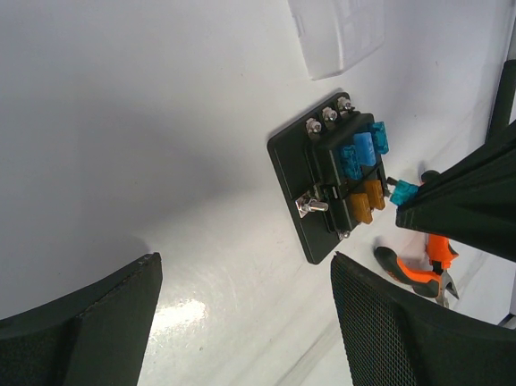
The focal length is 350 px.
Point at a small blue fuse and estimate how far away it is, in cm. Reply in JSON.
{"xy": [376, 129], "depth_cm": 20.0}
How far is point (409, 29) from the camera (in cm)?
25.0
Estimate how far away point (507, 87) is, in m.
0.365
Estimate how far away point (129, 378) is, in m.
0.113
